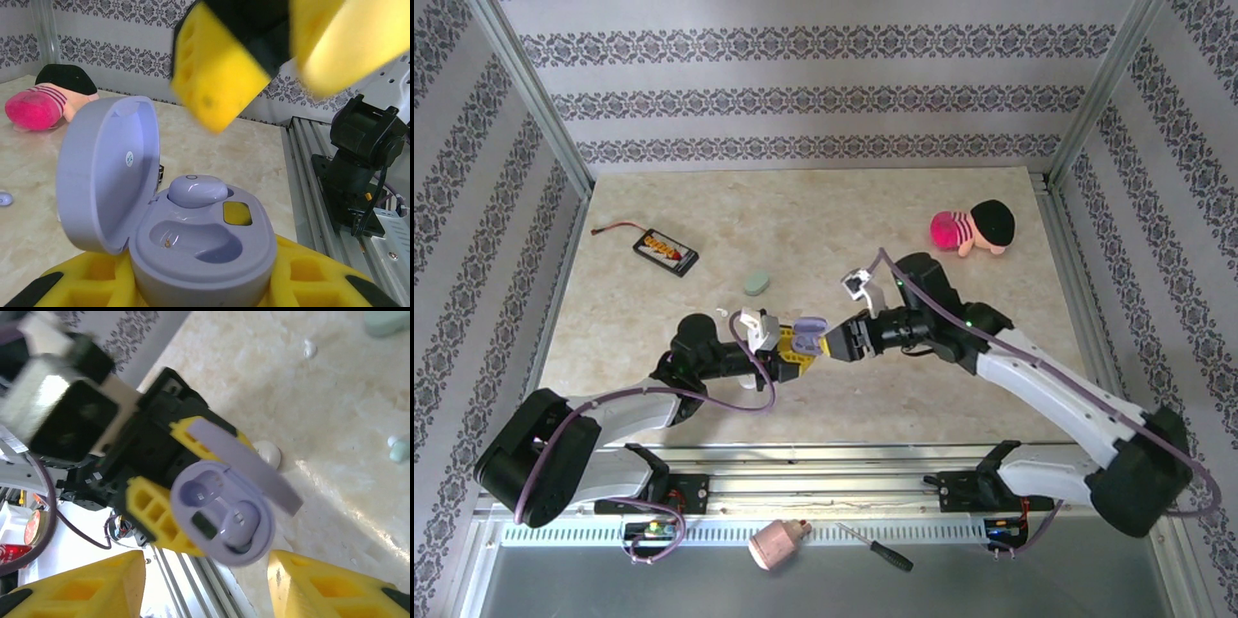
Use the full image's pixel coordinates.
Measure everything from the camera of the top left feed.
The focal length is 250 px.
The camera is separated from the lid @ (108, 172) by 7 centimeters.
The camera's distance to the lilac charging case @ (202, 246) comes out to 7 centimeters.
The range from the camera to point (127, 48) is 70 centimeters.
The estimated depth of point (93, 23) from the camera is 69 centimeters.
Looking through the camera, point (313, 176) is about 46 centimeters away.
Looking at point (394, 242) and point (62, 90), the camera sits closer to point (394, 242).
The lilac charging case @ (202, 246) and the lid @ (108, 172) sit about 3 centimeters from each other.
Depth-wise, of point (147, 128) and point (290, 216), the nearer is point (147, 128).
